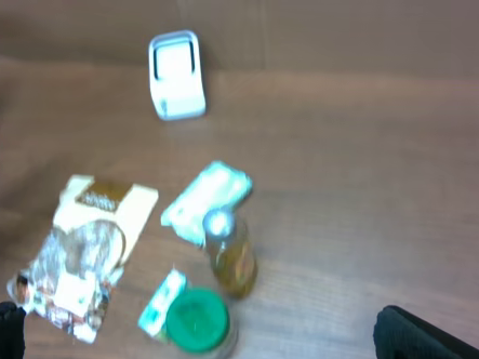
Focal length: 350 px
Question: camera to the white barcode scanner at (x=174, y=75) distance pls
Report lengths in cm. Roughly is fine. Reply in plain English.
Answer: In this image, the depth of the white barcode scanner at (x=174, y=75) is roughly 59 centimeters.

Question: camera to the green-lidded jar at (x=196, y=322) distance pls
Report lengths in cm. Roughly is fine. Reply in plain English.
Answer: In this image, the depth of the green-lidded jar at (x=196, y=322) is roughly 36 centimeters.

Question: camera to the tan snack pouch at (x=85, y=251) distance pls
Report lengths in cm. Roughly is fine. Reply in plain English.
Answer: In this image, the depth of the tan snack pouch at (x=85, y=251) is roughly 50 centimeters.

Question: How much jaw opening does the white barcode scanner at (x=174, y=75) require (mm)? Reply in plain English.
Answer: The width across the white barcode scanner at (x=174, y=75) works out to 94 millimeters.

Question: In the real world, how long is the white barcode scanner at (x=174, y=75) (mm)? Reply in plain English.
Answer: In the real world, the longest dimension of the white barcode scanner at (x=174, y=75) is about 152 millimeters.

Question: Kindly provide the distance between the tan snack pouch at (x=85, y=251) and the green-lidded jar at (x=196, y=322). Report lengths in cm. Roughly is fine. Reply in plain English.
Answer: The green-lidded jar at (x=196, y=322) lies at a distance from the tan snack pouch at (x=85, y=251) of about 22 centimeters.

